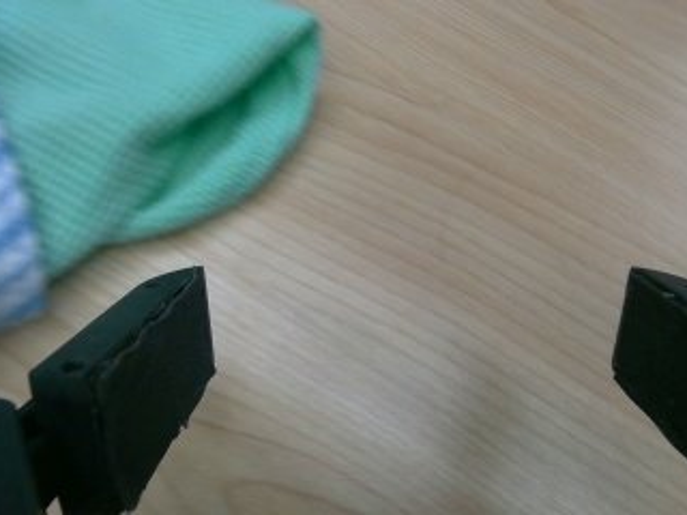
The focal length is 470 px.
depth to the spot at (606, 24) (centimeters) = 19.4
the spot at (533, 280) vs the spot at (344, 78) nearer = spot at (533, 280)
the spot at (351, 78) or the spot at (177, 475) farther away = spot at (351, 78)
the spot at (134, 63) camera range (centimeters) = 14.2
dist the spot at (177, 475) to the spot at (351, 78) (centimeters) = 13.5
